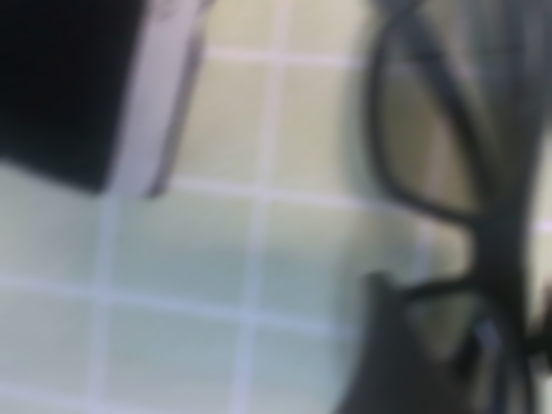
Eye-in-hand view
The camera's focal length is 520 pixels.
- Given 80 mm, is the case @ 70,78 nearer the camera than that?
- Nope
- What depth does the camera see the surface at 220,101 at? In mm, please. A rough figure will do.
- Close to 169 mm.
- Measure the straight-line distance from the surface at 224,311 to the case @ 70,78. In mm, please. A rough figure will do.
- roughly 86 mm
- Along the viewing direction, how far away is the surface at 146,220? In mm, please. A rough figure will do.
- It's roughly 177 mm from the lens.
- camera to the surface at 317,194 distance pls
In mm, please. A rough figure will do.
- The surface at 317,194 sits about 166 mm away.
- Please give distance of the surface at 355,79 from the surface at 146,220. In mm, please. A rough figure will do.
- It's about 82 mm.
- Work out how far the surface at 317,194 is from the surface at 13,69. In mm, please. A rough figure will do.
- It's about 90 mm.
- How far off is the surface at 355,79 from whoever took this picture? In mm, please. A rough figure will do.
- I'd estimate 160 mm.
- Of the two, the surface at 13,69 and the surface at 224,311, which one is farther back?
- The surface at 224,311 is more distant.
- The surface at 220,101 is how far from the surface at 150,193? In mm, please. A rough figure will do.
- Around 37 mm, point to point.
